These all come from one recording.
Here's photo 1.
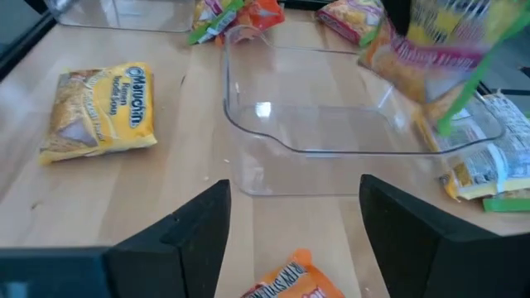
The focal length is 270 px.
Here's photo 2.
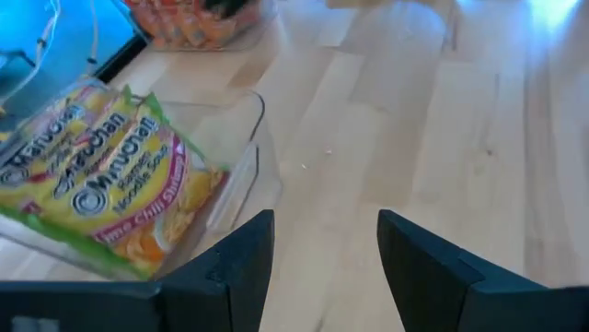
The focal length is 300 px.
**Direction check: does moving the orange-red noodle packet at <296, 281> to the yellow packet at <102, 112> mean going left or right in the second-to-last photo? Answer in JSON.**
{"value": "left"}

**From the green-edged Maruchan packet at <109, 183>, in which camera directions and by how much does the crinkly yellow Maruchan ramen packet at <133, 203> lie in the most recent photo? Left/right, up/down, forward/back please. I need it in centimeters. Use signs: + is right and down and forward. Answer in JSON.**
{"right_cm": 1.6, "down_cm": 1.7, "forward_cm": 0.7}

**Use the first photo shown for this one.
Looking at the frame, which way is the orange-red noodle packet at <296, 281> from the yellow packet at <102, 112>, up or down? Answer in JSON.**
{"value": "down"}

